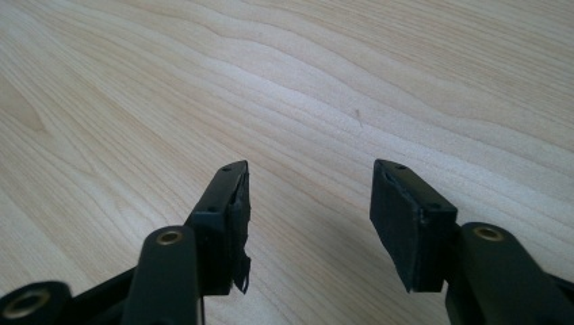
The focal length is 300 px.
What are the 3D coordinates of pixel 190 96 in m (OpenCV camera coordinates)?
(-0.054, -0.037, 0.165)

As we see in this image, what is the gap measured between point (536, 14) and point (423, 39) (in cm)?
5.5

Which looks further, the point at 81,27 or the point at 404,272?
the point at 81,27

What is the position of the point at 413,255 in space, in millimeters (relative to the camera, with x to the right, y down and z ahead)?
(31, 23, 72)

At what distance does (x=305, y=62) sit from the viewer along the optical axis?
0.159 metres

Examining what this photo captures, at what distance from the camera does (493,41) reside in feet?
0.476

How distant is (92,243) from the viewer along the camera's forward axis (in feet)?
0.480

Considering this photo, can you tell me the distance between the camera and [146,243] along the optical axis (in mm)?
64

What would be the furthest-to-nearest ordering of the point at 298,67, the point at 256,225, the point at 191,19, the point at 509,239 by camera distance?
1. the point at 191,19
2. the point at 298,67
3. the point at 256,225
4. the point at 509,239

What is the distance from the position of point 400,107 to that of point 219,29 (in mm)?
115

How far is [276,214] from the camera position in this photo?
0.446 ft

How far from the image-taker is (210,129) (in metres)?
0.156

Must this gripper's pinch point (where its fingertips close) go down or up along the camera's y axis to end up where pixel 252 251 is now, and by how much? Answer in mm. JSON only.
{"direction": "down", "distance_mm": 33}

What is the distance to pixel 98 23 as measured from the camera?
0.197m

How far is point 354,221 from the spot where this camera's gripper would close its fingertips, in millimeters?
33

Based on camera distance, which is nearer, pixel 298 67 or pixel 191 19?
pixel 298 67

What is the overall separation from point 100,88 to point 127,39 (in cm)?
3.7

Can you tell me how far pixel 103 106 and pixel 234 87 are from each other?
81 mm

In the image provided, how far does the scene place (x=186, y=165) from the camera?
0.497ft

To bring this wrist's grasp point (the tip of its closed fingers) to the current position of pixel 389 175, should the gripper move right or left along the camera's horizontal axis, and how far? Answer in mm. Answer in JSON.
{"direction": "right", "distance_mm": 22}

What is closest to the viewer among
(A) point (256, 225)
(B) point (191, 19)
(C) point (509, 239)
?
(C) point (509, 239)

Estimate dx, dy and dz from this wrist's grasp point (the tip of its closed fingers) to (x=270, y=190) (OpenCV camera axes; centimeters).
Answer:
(-1.7, 0.7, 2.8)

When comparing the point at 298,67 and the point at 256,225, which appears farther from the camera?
the point at 298,67

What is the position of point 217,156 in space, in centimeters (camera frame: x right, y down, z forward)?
(-3.5, -0.3, 15.0)

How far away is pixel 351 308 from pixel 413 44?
0.431ft

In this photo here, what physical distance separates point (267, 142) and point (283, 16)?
0.260 feet

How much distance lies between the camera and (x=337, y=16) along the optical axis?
165 mm
